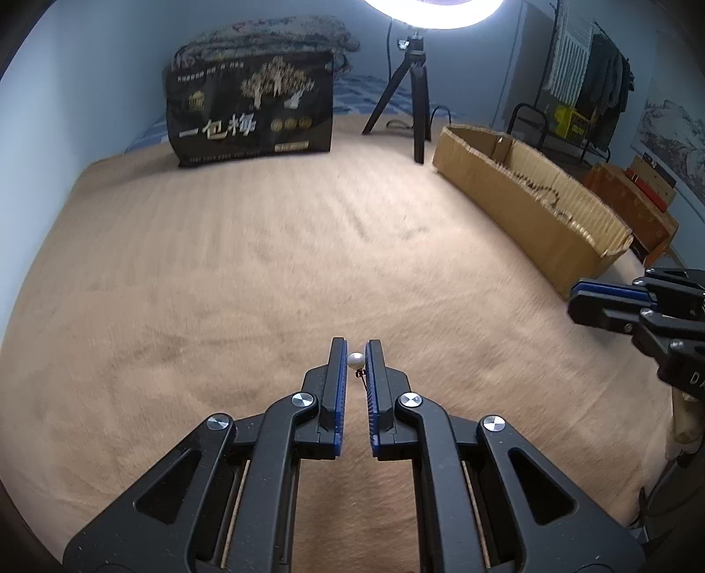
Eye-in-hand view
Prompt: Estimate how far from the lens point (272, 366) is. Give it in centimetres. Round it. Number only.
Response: 15

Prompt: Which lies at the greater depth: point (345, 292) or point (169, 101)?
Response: point (169, 101)

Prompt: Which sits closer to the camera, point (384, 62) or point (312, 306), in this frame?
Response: point (312, 306)

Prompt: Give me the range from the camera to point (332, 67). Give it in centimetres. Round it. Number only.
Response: 28

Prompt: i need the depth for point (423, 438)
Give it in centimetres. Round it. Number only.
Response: 6

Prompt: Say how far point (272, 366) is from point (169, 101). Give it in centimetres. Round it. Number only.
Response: 37

